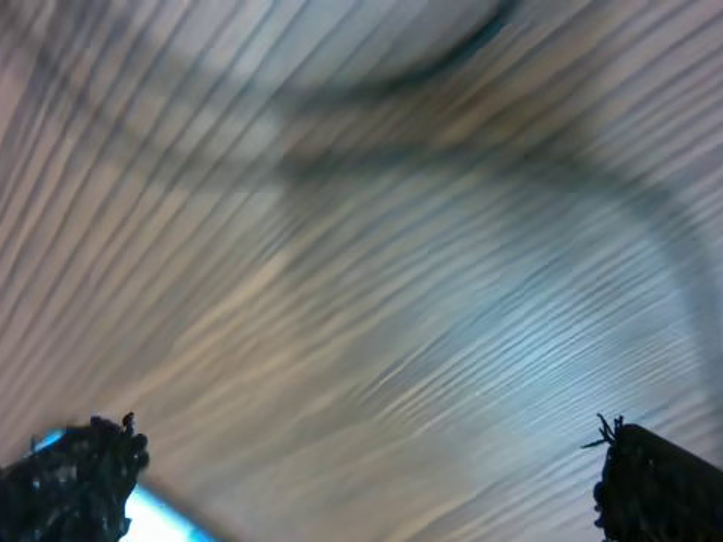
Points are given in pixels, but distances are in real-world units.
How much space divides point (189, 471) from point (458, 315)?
0.19m

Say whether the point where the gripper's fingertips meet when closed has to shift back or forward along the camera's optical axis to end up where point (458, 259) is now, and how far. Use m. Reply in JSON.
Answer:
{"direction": "forward", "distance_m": 0.105}

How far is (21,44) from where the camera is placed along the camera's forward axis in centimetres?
18.6

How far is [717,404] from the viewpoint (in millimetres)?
214

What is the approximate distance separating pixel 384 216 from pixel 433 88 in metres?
0.05

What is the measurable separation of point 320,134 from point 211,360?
127 millimetres

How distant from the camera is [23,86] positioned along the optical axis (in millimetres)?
194

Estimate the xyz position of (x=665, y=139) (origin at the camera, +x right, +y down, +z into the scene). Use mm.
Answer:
(107, -46, 167)

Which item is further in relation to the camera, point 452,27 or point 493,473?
point 493,473

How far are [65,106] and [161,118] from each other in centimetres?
4.0

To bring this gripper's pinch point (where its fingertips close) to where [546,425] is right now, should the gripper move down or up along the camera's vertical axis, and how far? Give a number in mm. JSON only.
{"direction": "down", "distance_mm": 40}

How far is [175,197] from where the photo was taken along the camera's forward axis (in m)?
0.21

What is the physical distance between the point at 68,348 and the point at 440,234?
0.654 feet

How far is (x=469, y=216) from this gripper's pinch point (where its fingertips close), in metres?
0.12

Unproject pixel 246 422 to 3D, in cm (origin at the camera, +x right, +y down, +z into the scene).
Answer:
(-6.1, 8.0, 26.1)

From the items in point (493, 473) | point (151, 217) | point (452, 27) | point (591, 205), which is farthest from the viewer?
point (493, 473)

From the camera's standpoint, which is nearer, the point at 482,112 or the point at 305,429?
the point at 482,112

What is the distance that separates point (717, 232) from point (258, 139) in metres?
0.18

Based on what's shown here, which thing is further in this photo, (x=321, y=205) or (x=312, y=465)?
(x=312, y=465)

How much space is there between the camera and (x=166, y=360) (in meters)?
0.25

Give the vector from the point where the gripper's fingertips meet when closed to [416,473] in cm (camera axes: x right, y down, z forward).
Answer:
(2.7, 7.4, 16.6)

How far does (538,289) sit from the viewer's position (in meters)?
0.20

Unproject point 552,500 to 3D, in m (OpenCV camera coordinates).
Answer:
(0.102, 0.123, 0.256)

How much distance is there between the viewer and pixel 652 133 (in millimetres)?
167

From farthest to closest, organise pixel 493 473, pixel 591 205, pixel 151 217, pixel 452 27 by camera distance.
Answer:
pixel 493 473 > pixel 151 217 > pixel 591 205 > pixel 452 27

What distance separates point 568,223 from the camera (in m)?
0.19

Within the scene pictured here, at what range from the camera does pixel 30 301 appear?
24.4 centimetres
